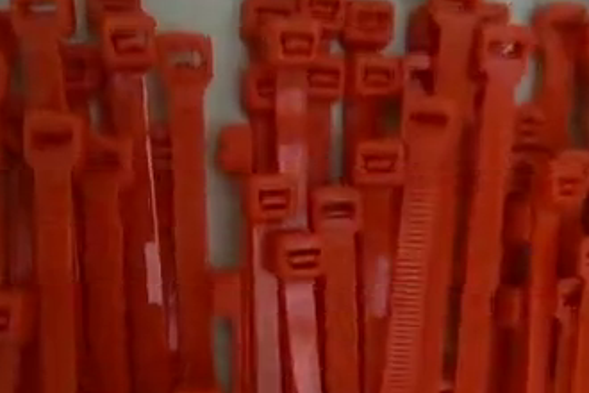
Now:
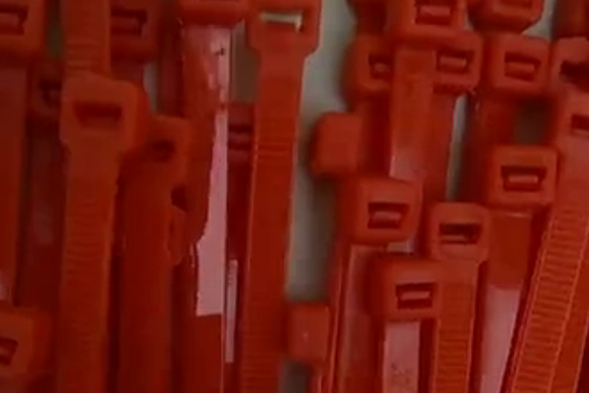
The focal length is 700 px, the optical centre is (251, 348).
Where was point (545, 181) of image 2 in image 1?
[396, 164]
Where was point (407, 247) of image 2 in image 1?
[300, 221]
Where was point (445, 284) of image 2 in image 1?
[328, 249]
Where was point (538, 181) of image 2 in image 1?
[390, 165]
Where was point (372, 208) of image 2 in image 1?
[262, 196]
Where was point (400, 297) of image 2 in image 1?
[292, 261]
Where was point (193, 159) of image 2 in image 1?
[128, 170]
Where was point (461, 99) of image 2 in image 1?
[337, 104]
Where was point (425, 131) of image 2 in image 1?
[305, 133]
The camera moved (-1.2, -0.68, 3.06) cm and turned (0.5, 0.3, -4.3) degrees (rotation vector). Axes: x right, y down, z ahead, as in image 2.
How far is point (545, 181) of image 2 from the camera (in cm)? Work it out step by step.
In image 1: (396, 164)
Lens distortion: small
Without the rotation = (396, 164) rotated by (-0.5, -0.3, 4.3) degrees = (405, 182)
Parallax in x = 405 - 545 = -140 px
Pixels from centre = 405 - 251 = 154 px
Depth = (focal length * move right - pixels from centre * move ahead) / parallax = (700 * (-1.2) - 154 * 3.06) / (-140) = (-840 - 471.24) / (-140) = -1311.24 / (-140) = 9.4 cm
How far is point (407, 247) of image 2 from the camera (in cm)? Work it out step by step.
In image 1: (300, 221)
Lens distortion: small
Without the rotation = (300, 221) rotated by (-0.5, -0.3, 4.3) degrees = (305, 231)
Parallax in x = 305 - 407 = -102 px
Pixels from centre = 305 - 251 = 54 px
Depth = (focal length * move right - pixels from centre * move ahead) / parallax = (700 * (-1.2) - 54 * 3.06) / (-102) = (-840 - 165.24) / (-102) = -1005.24 / (-102) = 9.9 cm
